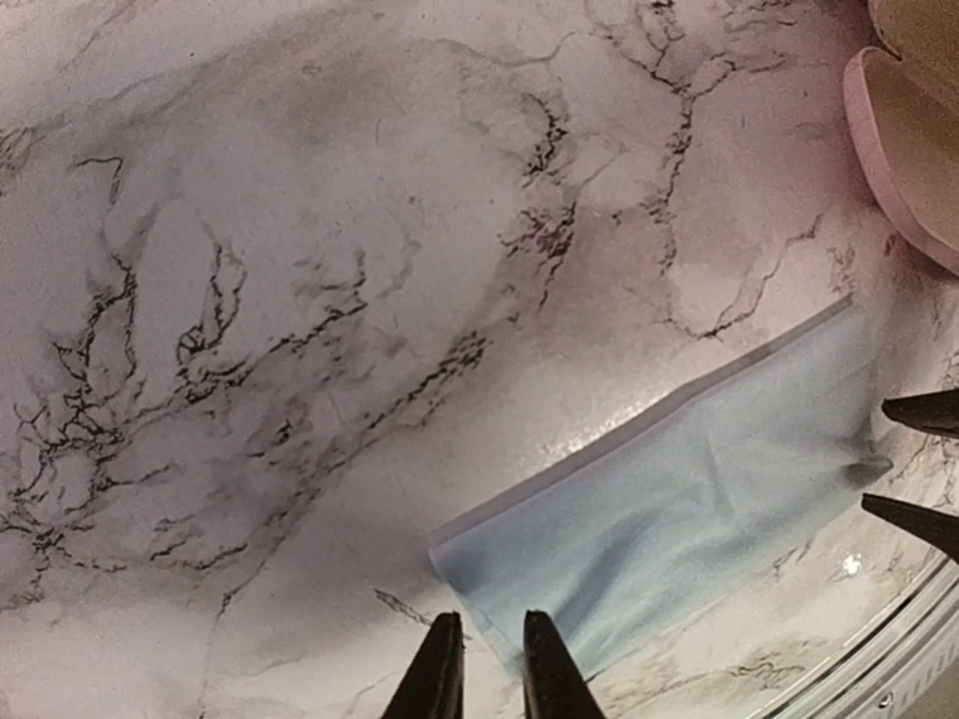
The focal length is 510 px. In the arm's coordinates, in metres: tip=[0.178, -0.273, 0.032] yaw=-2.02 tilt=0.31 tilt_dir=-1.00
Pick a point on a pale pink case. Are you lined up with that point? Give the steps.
Pale pink case: pixel (884, 96)
Going straight down, the gripper lands at: (477, 572)
Offset right in the image ≈ 0.115 m
Offset up in the image ≈ 0.124 m
Image right, in the arm's axes = (cos(yaw), sin(yaw)) = (cos(-2.02), sin(-2.02)) = (-0.434, -0.901)
Image up, in the arm's axes = (-sin(yaw), cos(yaw)) = (0.901, -0.434)
Move = offset right × image right + offset up × image up = 0.115 × (-0.434, -0.901) + 0.124 × (0.901, -0.434) = (0.062, -0.157) m
New position = tip + move = (0.178, -0.273) + (0.062, -0.157) = (0.240, -0.430) m
Length of the move = √(0.062² + (-0.157)²) = 0.169 m
Lined up (within 0.02 m)? 0.169 ≥ 0.02, so no
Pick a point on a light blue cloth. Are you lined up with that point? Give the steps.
Light blue cloth: pixel (687, 501)
Going straight down, the gripper lands at: (477, 572)
Offset right in the image ≈ 0.055 m
Offset up in the image ≈ 0.013 m
Image right, in the arm's axes = (cos(yaw), sin(yaw)) = (cos(-2.02), sin(-2.02)) = (-0.434, -0.901)
Image up, in the arm's axes = (-sin(yaw), cos(yaw)) = (0.901, -0.434)
Move = offset right × image right + offset up × image up = 0.055 × (-0.434, -0.901) + 0.013 × (0.901, -0.434) = (-0.012, -0.055) m
New position = tip + move = (0.178, -0.273) + (-0.012, -0.055) = (0.166, -0.328) m
Length of the move = √((-0.012)² + (-0.055)²) = 0.056 m
Lined up (within 0.02 m)? 0.056 ≥ 0.02, so no
